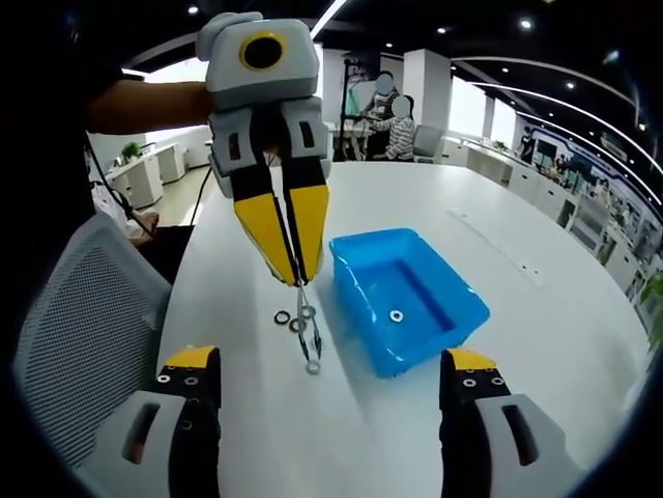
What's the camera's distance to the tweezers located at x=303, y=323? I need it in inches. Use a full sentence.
From where the picture was taken, the tweezers located at x=303, y=323 is about 9.0 in away.
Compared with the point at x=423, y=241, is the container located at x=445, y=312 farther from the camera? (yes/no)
No.
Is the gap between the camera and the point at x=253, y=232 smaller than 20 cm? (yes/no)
Yes.
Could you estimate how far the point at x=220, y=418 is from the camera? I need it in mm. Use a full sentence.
The camera sees the point at x=220, y=418 at a depth of 132 mm.
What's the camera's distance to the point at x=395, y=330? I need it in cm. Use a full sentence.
The point at x=395, y=330 appears at a camera distance of 21.9 cm.
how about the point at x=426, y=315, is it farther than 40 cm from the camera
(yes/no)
No.
